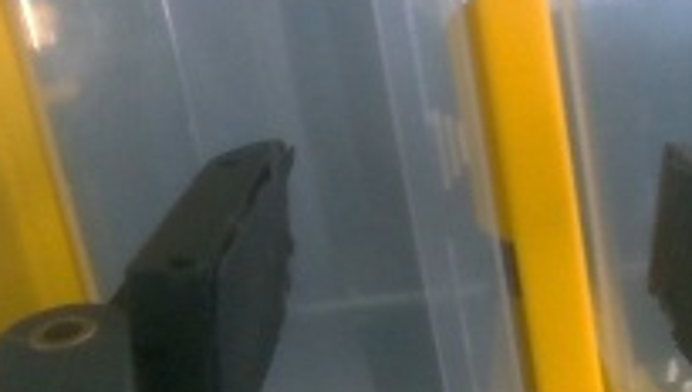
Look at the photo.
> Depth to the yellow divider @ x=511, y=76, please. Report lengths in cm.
Roughly 11.7 centimetres.
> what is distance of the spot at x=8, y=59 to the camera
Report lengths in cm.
Roughly 13.3 centimetres.
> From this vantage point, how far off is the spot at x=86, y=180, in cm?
Roughly 14.3 centimetres.
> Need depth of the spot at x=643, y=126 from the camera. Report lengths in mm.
Roughly 124 millimetres.
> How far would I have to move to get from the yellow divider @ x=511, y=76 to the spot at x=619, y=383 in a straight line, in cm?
Roughly 6.1 centimetres.
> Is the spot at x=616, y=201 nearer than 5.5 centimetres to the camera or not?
No.
